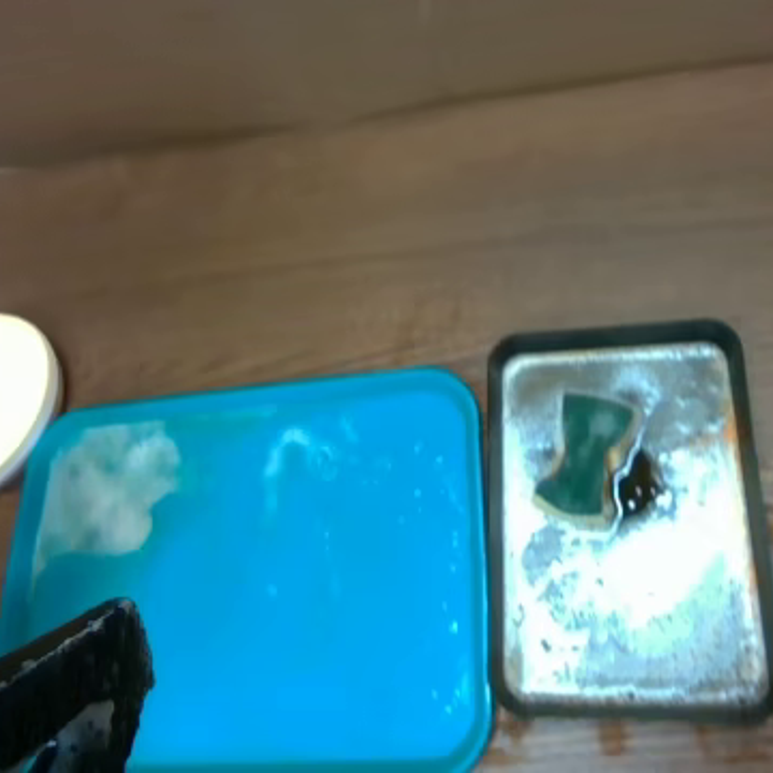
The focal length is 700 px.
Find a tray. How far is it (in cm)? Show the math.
Location: (634, 580)
Opposite edges: (626, 327), (641, 715)
Span in the image = sqrt((641 - 626)^2 + (715 - 327)^2) = 388 px
Actual span ≈ 27.9 cm
Distance from the camera = focal length * actual span / span in the image = 700 * 27.9 / 388 = 50.3 cm
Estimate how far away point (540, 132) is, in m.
0.656
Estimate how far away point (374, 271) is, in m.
0.639
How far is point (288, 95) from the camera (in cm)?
68.3
